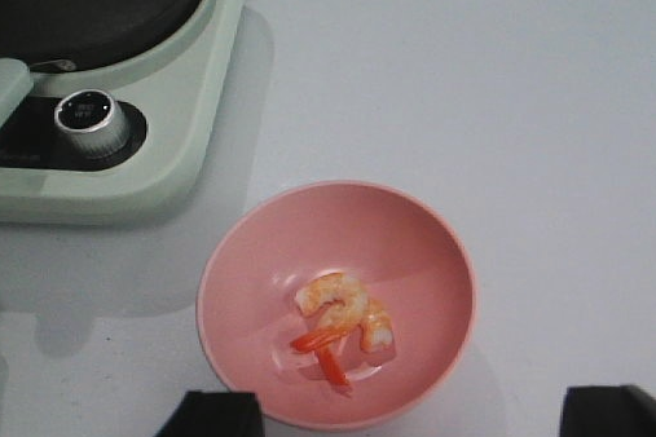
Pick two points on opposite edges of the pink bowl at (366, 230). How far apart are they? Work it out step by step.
Real span ~ 13.1 cm
Edge pixels: (231, 228), (442, 379)
Apparent span = sqrt((442 - 231)**2 + (379 - 228)**2) = 259 px
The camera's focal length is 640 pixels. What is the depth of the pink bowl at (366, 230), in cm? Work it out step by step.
Distance from the camera = focal length * real span / apparent span = 640 * 13.1 / 259 = 32.4 cm
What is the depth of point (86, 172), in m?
0.344
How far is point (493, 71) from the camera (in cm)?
47.0
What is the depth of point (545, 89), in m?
0.461
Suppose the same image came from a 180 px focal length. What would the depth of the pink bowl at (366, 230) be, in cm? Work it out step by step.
Distance from the camera = focal length * real span / apparent span = 180 * 13.1 / 259 = 9.1 cm
